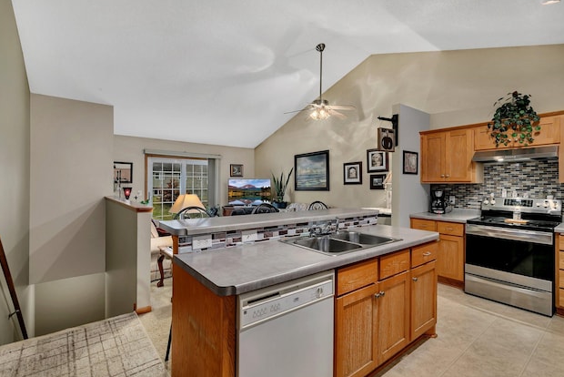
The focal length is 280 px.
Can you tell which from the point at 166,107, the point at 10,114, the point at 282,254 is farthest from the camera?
the point at 166,107

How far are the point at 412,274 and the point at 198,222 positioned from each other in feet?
5.35

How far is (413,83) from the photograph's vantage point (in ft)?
14.9

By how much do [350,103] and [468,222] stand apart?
3.17 meters

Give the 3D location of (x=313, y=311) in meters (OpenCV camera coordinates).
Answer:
(0.17, 0.65, 1.46)

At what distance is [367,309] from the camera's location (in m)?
1.75

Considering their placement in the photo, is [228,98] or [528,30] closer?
[528,30]

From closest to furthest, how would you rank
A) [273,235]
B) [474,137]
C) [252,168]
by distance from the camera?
1. [273,235]
2. [474,137]
3. [252,168]

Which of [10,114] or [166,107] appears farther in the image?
[166,107]

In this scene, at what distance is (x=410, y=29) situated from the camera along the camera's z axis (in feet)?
11.7

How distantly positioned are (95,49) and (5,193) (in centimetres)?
199

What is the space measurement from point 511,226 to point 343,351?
8.78 feet

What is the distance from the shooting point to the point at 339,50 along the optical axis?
15.6 feet

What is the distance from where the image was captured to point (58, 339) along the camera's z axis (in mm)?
2411

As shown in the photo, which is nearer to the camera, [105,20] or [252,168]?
[105,20]

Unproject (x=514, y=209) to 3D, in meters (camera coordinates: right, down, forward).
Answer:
(2.98, 0.27, 3.53)

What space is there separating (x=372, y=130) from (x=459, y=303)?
310cm

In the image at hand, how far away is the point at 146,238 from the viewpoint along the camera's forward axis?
117 inches

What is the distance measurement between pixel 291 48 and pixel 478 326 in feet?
14.2

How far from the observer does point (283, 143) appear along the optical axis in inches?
277

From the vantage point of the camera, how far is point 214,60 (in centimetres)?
419

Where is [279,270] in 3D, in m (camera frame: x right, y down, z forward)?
(-0.01, 0.41, 1.38)

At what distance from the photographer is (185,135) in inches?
253
